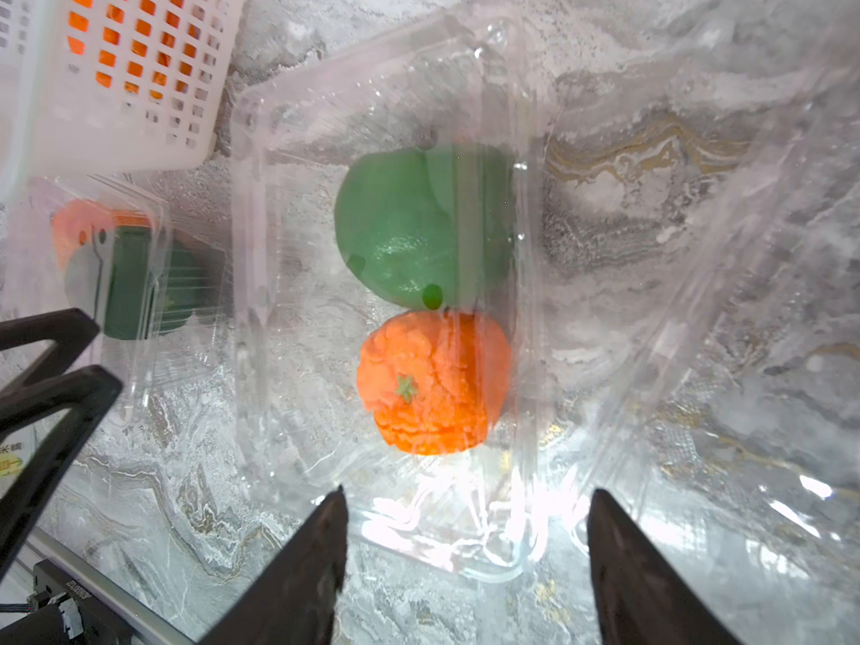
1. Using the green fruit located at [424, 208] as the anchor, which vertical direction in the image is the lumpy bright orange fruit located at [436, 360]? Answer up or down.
Down.
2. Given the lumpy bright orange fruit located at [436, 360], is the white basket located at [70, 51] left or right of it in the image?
Left.
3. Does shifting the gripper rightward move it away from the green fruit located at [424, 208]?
Yes.
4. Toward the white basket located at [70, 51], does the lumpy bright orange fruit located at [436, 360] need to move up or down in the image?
Up.
